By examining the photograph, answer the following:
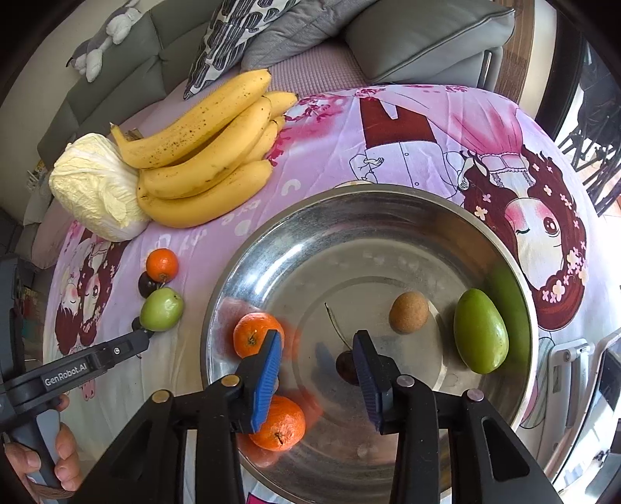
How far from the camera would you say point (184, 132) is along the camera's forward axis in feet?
0.561

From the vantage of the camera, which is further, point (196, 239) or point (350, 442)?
point (196, 239)

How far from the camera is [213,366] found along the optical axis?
0.497ft

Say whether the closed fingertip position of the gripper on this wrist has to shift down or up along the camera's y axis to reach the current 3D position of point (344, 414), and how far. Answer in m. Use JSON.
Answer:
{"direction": "down", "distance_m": 0.064}

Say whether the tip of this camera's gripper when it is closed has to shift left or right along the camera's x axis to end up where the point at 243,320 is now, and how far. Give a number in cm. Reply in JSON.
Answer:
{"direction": "left", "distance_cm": 5.1}

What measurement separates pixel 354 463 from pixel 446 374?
0.093 metres

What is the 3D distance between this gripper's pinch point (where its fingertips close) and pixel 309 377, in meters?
0.051

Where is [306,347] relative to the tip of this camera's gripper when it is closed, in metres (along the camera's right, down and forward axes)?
(-0.007, 0.018, 0.041)

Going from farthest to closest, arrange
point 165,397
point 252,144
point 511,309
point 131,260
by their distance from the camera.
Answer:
1. point 131,260
2. point 252,144
3. point 511,309
4. point 165,397

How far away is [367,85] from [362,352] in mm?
390

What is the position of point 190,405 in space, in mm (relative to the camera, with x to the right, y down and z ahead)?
(-45, 47, 68)

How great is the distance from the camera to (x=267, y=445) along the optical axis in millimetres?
121

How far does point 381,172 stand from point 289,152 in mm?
108

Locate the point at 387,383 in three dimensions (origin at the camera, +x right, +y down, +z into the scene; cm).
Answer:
(2.6, 3.9, 7.6)

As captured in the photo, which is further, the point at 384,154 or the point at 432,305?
the point at 384,154

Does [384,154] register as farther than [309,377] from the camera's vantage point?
Yes

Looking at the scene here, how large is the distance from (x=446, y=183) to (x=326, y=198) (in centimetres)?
11.5

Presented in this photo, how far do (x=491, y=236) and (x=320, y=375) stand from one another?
0.157 m

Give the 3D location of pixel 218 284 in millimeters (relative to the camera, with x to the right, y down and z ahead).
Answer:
(-71, 9, 167)

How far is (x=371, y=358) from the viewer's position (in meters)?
0.092

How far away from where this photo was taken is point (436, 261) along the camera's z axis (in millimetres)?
166

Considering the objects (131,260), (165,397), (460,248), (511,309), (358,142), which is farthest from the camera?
(131,260)

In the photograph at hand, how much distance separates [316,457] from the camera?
0.450ft

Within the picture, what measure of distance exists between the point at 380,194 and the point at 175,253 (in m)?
0.220

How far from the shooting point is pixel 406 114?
0.228 m

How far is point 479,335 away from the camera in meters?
0.117

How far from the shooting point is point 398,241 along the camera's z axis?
0.177m
